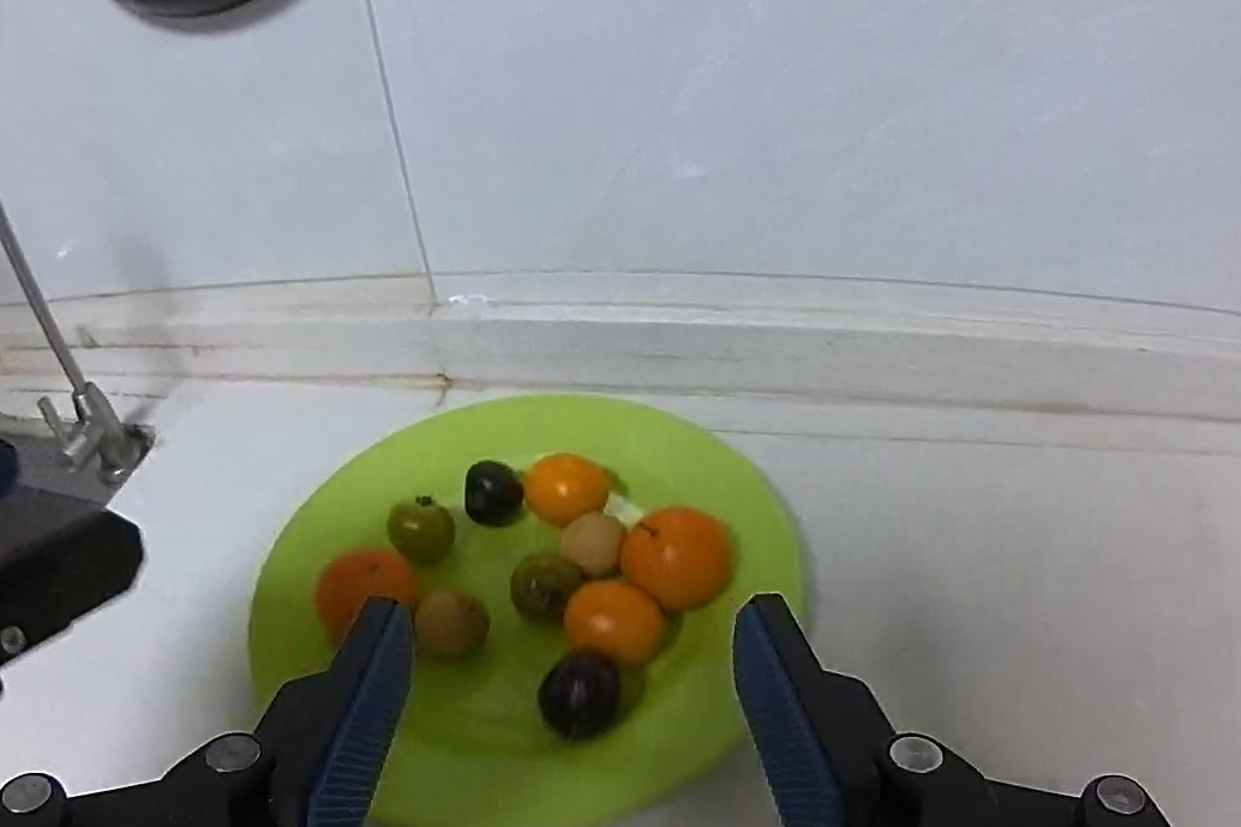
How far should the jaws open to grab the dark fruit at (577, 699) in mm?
27 mm.
